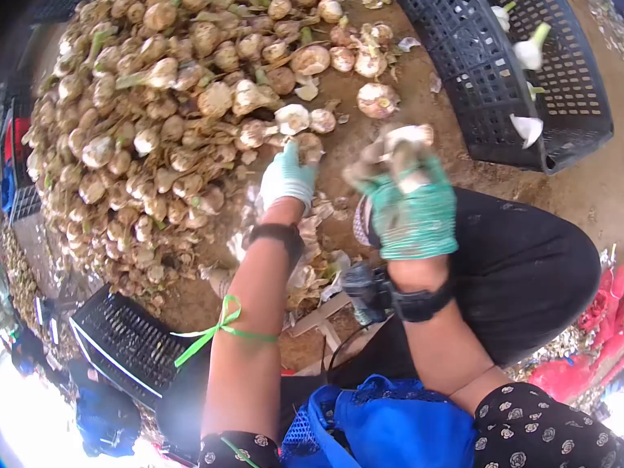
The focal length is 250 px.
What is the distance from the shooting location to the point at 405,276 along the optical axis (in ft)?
0.666

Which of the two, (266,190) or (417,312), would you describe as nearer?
(417,312)

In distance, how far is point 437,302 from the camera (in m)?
0.187

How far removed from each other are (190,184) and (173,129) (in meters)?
0.099

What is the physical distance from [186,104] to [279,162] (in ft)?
0.661

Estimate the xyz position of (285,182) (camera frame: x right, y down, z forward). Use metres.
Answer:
(-0.037, -0.070, 0.333)

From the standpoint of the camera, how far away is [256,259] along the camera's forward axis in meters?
0.274

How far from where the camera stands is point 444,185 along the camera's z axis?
0.188 metres

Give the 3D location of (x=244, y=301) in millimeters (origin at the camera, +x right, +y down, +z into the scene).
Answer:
(-71, 69, 245)

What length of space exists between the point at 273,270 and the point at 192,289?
444 millimetres

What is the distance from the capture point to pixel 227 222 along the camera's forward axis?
1.709 feet

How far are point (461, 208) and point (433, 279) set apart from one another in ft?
0.429

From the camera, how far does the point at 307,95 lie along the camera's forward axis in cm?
41.2

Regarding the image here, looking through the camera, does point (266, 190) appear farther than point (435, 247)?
Yes

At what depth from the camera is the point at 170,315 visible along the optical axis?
2.129 feet

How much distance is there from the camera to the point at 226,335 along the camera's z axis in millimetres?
224

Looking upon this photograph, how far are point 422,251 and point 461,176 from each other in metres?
0.388

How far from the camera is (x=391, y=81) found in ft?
1.304

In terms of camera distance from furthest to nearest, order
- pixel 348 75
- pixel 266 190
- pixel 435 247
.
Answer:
pixel 348 75, pixel 266 190, pixel 435 247

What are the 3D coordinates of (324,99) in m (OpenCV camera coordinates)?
(0.017, -0.255, 0.425)

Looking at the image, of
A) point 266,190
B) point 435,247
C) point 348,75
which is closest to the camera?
point 435,247

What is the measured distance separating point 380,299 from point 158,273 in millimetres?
522

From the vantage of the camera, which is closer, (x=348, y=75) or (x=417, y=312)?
(x=417, y=312)
